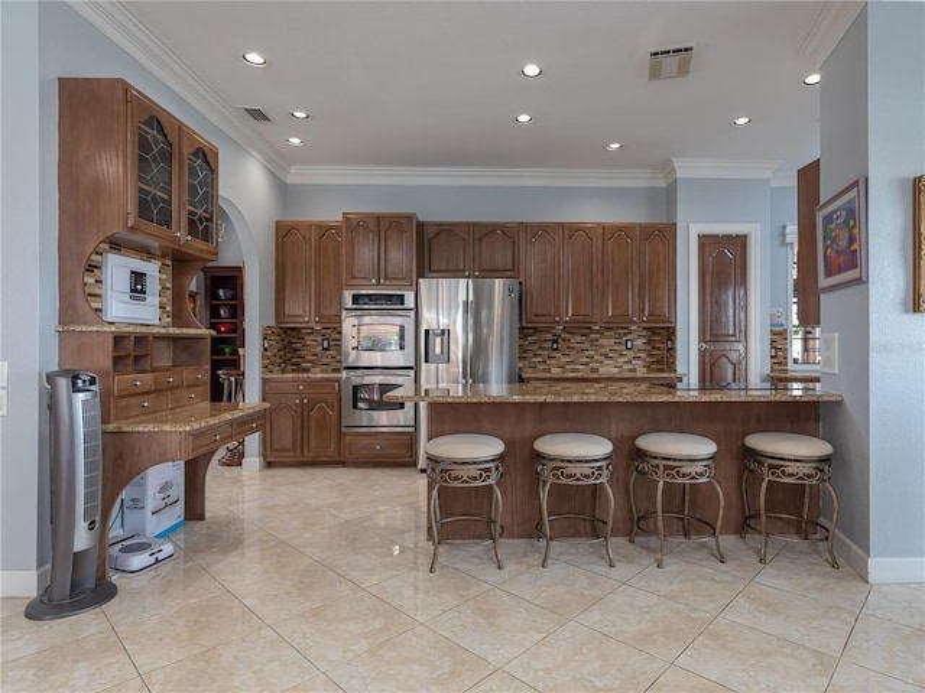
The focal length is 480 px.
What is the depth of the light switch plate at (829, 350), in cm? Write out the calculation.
Opposite edges: (830, 332), (830, 374)
Physical size ≈ 23.5 cm
Size in the image = 374 - 332 = 42 px
Distance from the camera = focal length * physical size / size in the image = 480 * 23.5 / 42 = 268.6 cm
